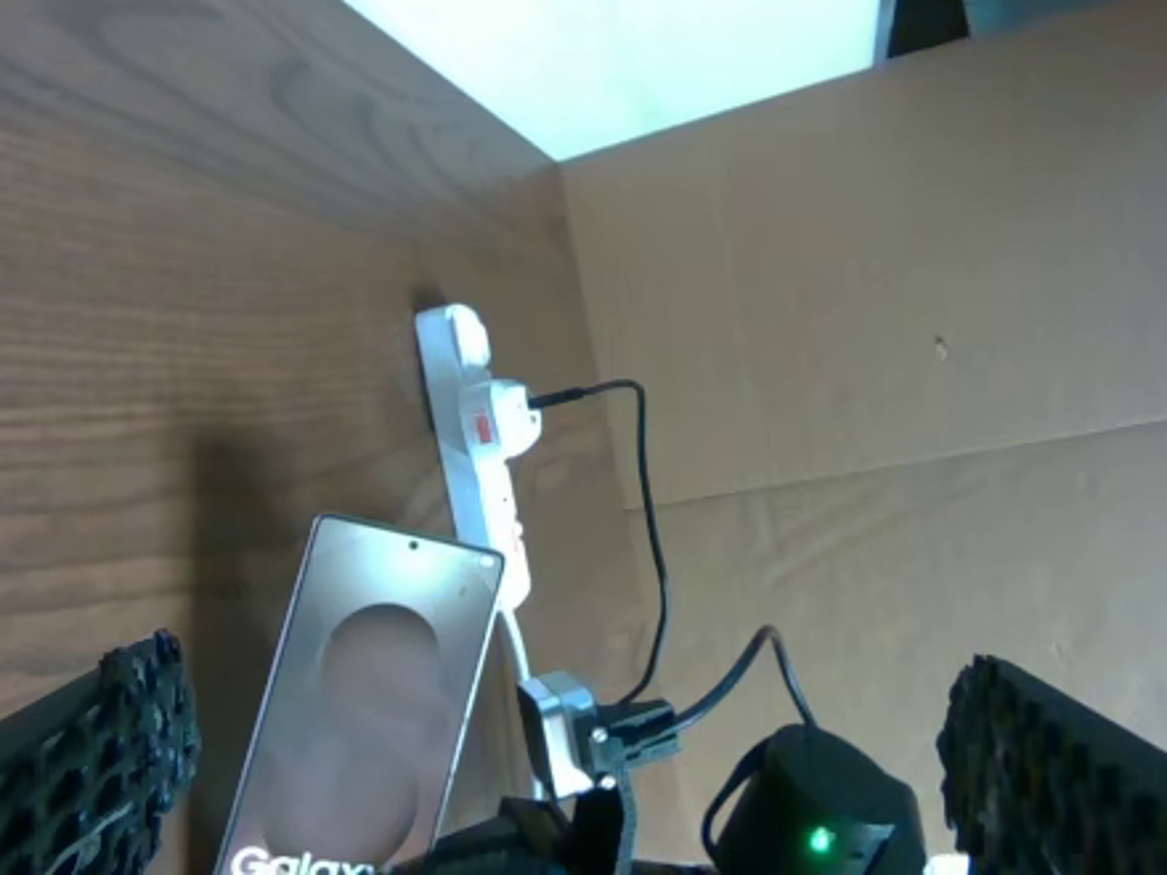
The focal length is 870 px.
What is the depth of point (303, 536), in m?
0.412
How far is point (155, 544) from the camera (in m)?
0.327
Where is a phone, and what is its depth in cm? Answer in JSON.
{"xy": [391, 611], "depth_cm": 33.2}
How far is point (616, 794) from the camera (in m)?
0.337
